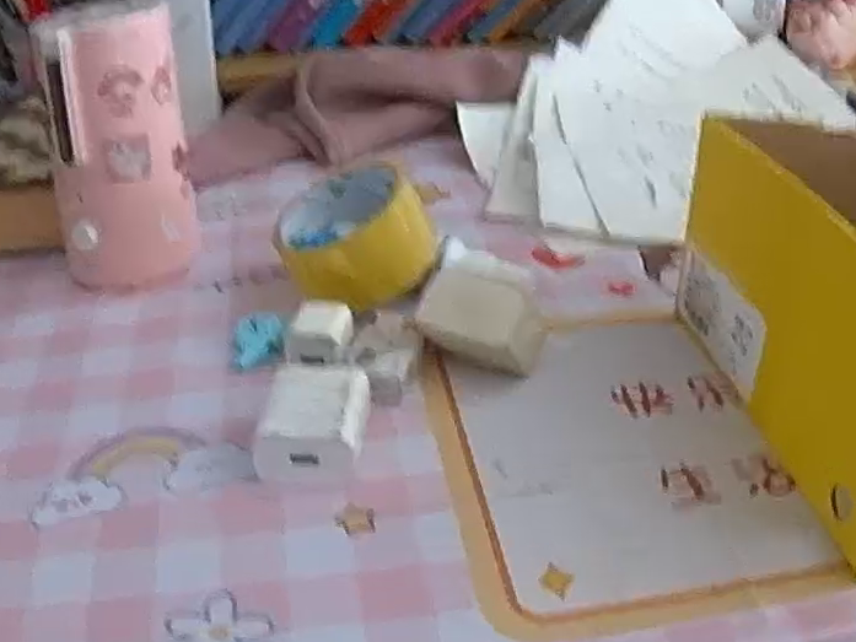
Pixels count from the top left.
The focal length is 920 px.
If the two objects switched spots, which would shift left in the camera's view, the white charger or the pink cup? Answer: the white charger
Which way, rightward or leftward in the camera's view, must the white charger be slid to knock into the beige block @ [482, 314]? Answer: rightward
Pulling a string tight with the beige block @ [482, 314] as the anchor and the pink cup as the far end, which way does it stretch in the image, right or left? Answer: left
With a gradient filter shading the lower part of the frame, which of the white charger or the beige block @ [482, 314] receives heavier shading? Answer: the white charger
